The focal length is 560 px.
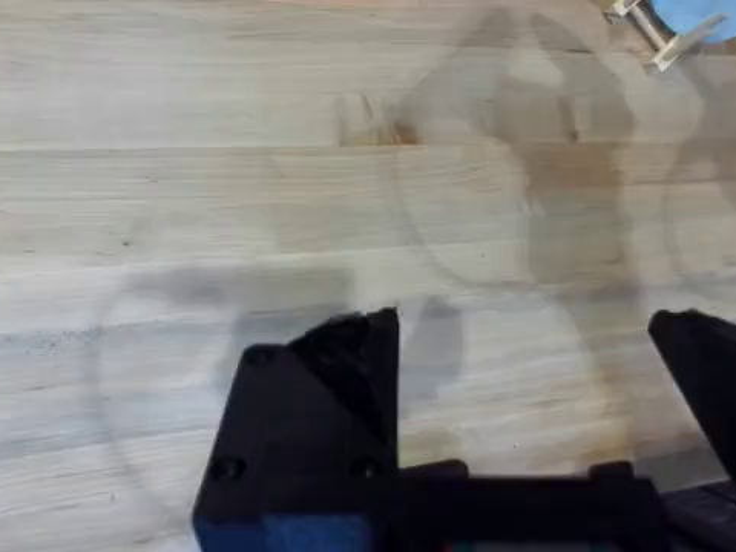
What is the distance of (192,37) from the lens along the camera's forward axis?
1.540ft

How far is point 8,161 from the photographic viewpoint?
0.438 m

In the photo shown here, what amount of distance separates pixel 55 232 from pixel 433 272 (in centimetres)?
30.6

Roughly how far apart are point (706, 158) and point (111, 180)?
572 millimetres

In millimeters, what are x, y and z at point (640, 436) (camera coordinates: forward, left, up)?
(543, -272, -160)

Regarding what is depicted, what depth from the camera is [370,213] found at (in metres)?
0.494

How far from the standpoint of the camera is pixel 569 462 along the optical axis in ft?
1.727

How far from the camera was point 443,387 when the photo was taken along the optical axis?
50.3 cm

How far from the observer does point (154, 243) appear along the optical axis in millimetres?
457

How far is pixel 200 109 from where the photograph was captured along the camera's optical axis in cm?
46.8

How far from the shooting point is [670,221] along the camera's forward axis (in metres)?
0.559

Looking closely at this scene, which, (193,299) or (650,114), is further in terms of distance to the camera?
(650,114)

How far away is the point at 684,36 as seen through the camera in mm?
537

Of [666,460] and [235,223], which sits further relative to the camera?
[666,460]

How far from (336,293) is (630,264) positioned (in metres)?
0.299

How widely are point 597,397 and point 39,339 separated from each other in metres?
0.489

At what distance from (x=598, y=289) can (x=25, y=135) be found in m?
0.512

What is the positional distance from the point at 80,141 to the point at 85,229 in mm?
68

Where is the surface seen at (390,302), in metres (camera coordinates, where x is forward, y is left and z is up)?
(0.495, -0.020, -0.024)

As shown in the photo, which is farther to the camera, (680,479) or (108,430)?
(680,479)

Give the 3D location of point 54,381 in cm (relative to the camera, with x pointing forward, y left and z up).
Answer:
(43.9, 23.8, -8.0)
